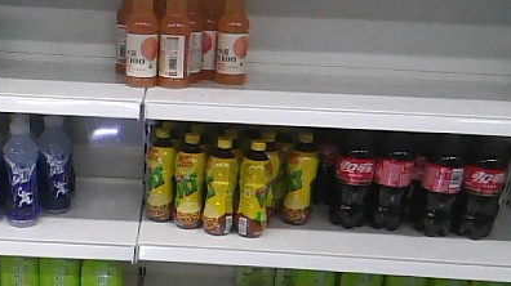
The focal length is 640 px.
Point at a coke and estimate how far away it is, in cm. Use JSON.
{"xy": [485, 173], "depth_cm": 131.3}
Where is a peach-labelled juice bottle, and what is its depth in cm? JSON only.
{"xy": [142, 25], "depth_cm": 123.4}
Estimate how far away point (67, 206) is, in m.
1.437
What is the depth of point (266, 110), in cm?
117.0
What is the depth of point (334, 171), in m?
1.437
